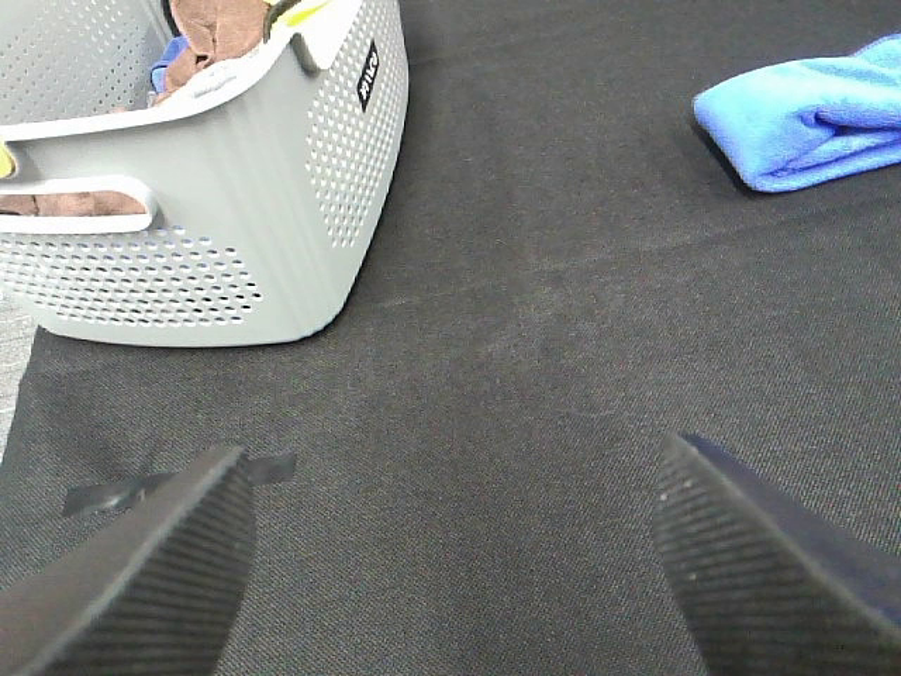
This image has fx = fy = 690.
how much distance between gripper fingers and the white bin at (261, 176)
=> 26.9cm
how much distance between gripper fingers and the towel at (796, 126)
=> 43.4cm
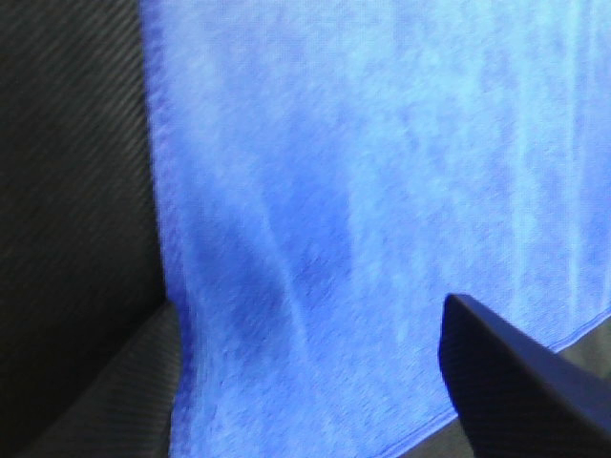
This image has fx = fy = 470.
how much distance between gripper fingers and the towel at (366, 159)
=> 6.6cm
